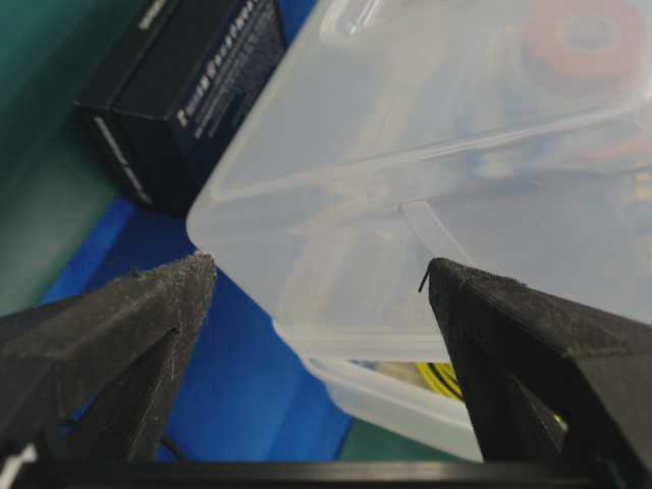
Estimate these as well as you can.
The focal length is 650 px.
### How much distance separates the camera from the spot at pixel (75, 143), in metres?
0.365 m

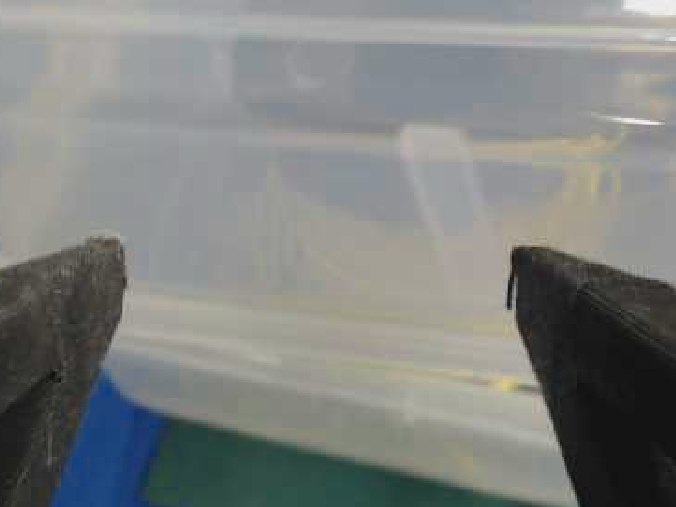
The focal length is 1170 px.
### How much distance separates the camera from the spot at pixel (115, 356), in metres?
0.261 m

